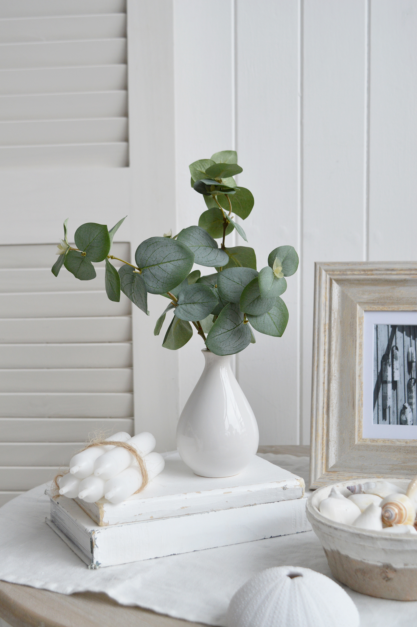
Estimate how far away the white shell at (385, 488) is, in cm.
58.0
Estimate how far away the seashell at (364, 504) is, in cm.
55.3
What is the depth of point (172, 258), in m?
0.610
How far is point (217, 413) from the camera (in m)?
0.643
